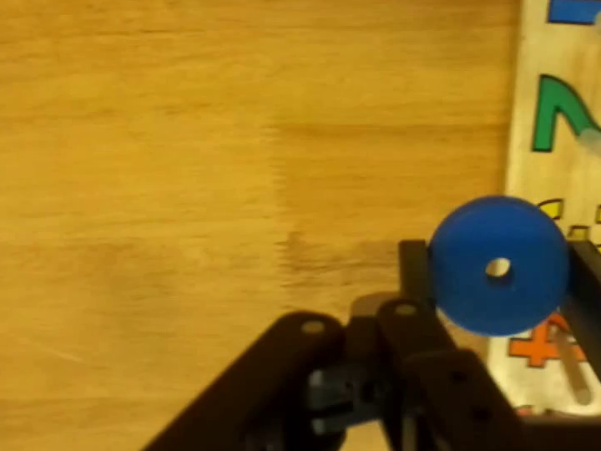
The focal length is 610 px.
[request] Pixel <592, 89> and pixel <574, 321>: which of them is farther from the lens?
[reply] pixel <592, 89>
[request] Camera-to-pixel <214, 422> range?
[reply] ~9.5 cm
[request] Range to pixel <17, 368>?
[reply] ~30.2 cm
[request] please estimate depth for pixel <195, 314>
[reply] ~27.6 cm
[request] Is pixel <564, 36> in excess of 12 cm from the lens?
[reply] yes
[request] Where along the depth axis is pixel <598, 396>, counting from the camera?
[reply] ~23.8 cm
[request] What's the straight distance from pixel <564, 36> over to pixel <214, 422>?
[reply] ~18.6 cm
